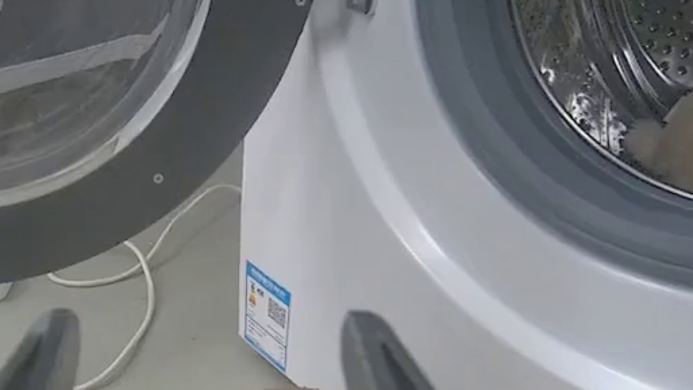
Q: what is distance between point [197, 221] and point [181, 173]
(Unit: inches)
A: approximately 21.1 inches
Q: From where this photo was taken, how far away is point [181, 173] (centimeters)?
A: approximately 46.2 centimeters
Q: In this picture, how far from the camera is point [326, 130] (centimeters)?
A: approximately 53.0 centimeters
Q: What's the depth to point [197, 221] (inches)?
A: approximately 38.8 inches
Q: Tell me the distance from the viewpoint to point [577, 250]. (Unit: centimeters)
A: approximately 43.9 centimeters
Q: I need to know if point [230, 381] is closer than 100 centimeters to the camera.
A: yes
